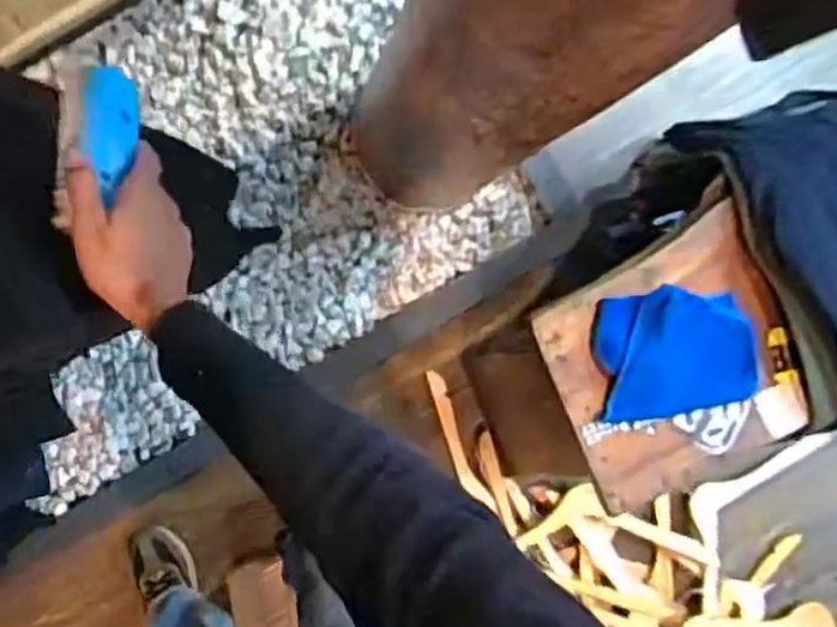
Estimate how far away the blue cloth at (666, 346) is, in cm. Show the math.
Endpoints: (591, 352), (760, 352)
True span ≈ 18.7 cm
Span in pixels = 760 − 591 = 169 px
Focal length ≈ 820 px
Distance from the camera = focal length × true span / span in pixels = 820 × 18.7 / 169 = 90.7 cm
